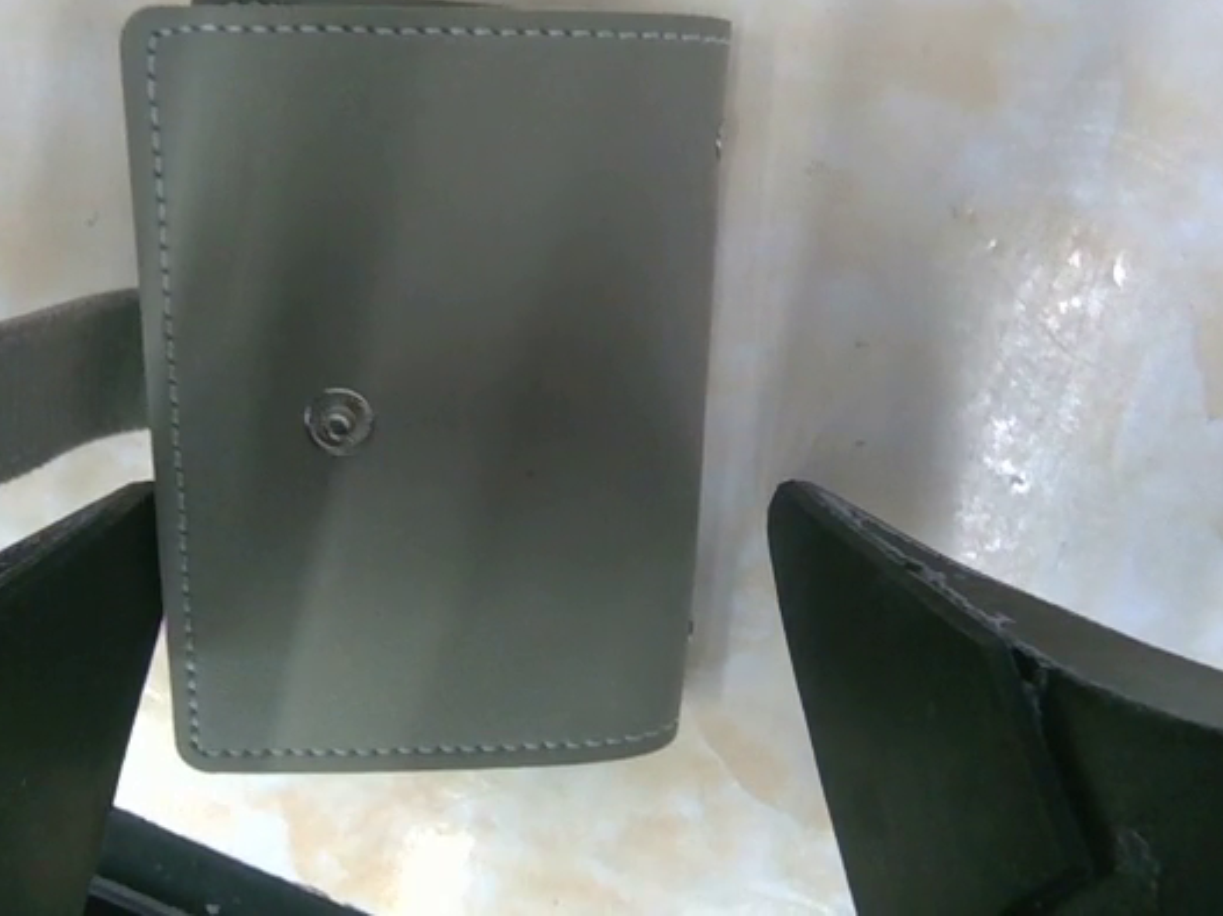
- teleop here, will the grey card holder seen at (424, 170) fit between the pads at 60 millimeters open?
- No
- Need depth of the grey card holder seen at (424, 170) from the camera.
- 12.6 centimeters
